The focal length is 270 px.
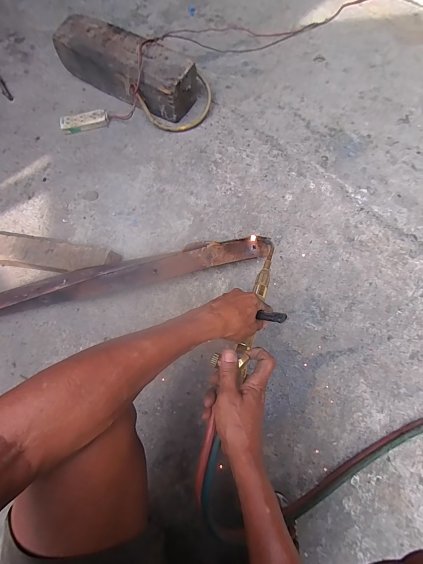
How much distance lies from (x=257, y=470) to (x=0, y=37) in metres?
1.53

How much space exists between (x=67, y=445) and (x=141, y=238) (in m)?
0.53

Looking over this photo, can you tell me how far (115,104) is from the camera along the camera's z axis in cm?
86.1

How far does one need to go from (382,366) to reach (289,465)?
0.28 meters

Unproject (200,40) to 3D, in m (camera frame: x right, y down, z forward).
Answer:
(-0.036, -0.803, 0.906)

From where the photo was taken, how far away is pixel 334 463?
0.53 metres

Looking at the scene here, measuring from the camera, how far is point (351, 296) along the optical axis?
630mm

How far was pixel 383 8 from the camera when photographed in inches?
36.50

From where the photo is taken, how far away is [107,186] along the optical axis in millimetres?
754

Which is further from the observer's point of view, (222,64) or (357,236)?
(222,64)

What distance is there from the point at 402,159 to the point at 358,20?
0.56 meters

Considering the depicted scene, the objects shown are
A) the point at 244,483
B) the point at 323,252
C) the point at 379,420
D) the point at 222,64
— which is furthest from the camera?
the point at 222,64

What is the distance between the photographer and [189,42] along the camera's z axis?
0.91 meters

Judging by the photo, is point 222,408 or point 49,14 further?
point 49,14

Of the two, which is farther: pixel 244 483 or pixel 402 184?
pixel 402 184

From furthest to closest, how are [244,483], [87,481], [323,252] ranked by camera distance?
[323,252]
[244,483]
[87,481]

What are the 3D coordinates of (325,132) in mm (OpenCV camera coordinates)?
(326, -426, 779)

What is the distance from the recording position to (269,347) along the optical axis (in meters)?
0.60

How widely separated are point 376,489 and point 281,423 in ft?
0.66

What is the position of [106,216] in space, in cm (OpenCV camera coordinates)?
(-27.8, -17.3, 72.3)

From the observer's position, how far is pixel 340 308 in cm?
62.3

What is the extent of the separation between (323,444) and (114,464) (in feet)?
1.44

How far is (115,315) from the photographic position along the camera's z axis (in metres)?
0.64
